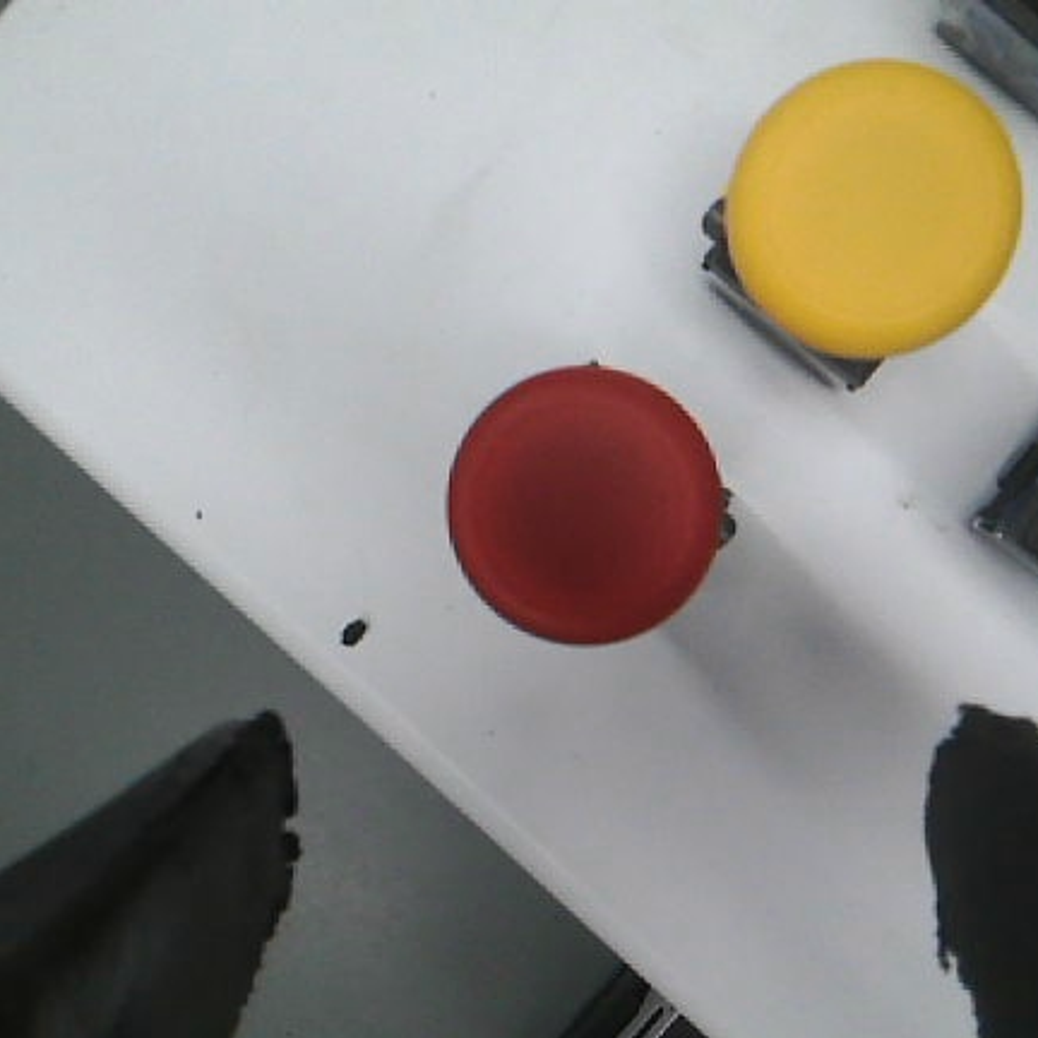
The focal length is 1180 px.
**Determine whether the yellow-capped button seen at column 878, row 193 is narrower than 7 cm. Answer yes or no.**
yes

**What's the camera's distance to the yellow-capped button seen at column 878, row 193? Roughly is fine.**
about 15 cm

